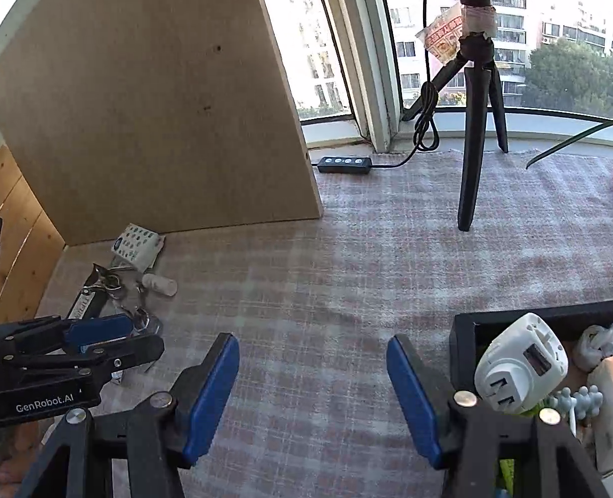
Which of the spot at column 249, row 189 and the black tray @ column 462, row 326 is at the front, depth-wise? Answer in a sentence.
When the spot at column 249, row 189 and the black tray @ column 462, row 326 are compared by distance to the camera, the closer is the black tray @ column 462, row 326.
